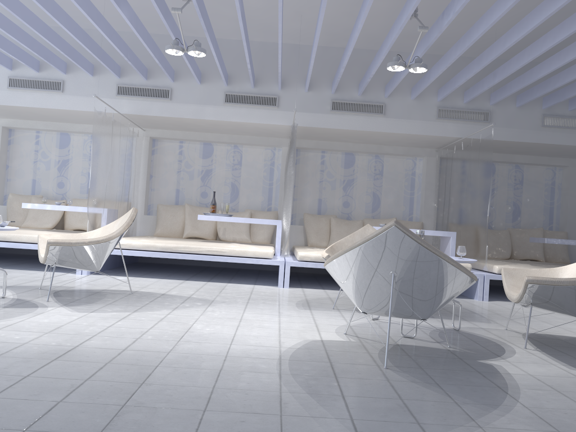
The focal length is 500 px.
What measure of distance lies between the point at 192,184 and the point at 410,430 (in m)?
6.37

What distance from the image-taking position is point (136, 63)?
237 inches

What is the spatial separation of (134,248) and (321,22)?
121 inches

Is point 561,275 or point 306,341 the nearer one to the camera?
point 306,341

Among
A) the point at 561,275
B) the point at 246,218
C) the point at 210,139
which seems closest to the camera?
the point at 561,275

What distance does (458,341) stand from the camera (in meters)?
3.30

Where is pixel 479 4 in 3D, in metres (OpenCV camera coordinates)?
(1.96, -2.16, 5.10)

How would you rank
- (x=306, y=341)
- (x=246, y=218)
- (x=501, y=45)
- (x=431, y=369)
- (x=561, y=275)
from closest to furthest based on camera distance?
(x=431, y=369), (x=306, y=341), (x=561, y=275), (x=501, y=45), (x=246, y=218)

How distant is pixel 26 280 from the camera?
15.6 ft

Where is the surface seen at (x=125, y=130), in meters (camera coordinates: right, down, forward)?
(-2.16, -1.13, 6.63)

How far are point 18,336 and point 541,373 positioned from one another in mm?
2788

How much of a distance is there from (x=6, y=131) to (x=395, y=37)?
240 inches

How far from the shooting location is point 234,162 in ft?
25.3

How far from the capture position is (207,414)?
177 centimetres

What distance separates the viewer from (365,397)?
2064 mm

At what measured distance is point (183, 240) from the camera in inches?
260

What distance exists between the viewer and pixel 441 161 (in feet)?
23.9

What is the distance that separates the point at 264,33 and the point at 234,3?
0.86 metres

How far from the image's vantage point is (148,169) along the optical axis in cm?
757

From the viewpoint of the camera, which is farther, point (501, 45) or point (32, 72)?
point (32, 72)

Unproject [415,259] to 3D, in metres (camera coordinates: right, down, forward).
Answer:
(0.67, 0.22, 2.60)

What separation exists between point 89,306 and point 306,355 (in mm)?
1841

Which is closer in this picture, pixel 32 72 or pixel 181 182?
pixel 32 72
